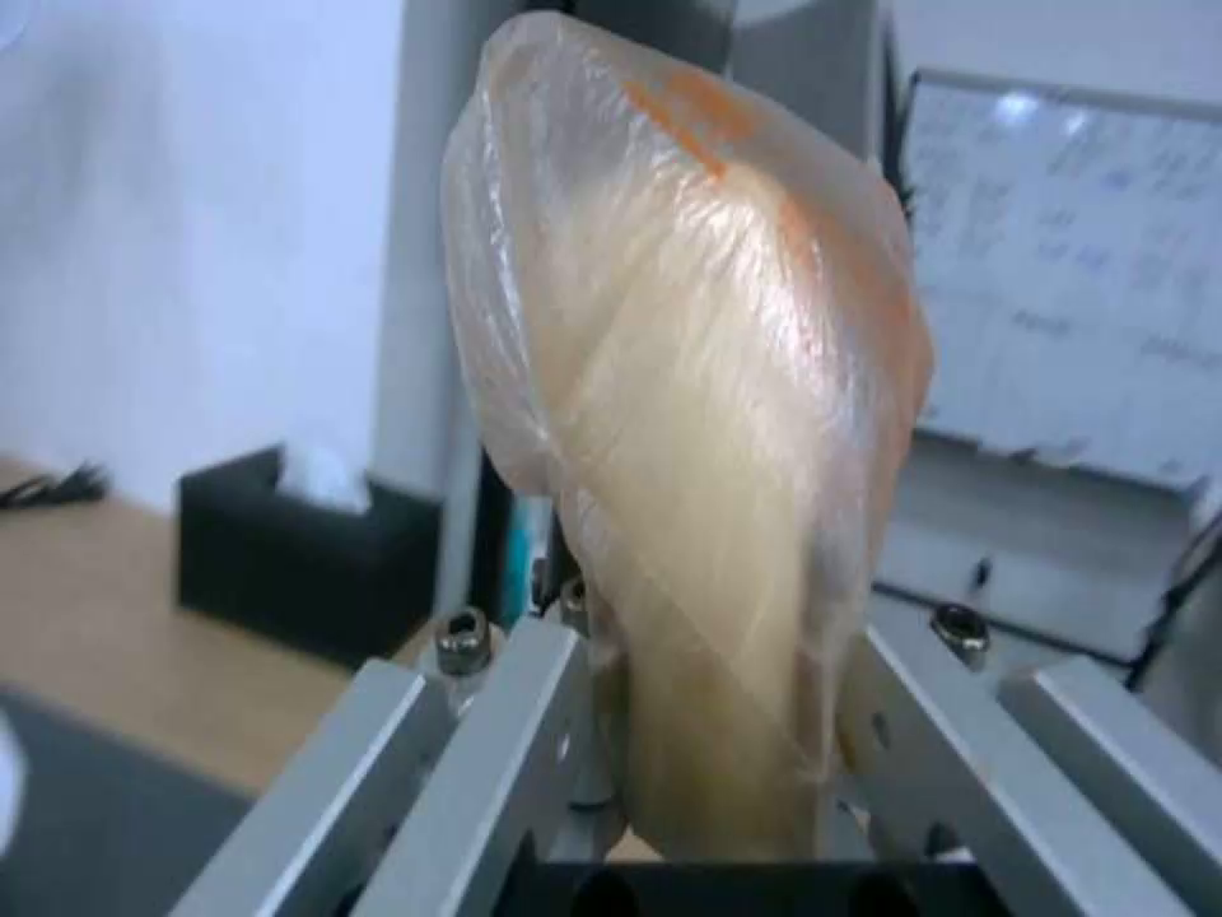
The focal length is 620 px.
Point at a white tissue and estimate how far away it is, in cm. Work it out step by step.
Pixel: (316, 475)
Endpoints: (281, 463), (368, 492)
Size in pixels = √((368 - 281)² + (492 - 463)²) = 92 px
Physical size ≈ 8.6 cm
Distance = focal length × physical size / size in pixels = 620 × 8.6 / 92 = 58.0 cm
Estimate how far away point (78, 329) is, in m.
0.716
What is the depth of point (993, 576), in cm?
263.4
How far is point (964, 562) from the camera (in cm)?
265.5
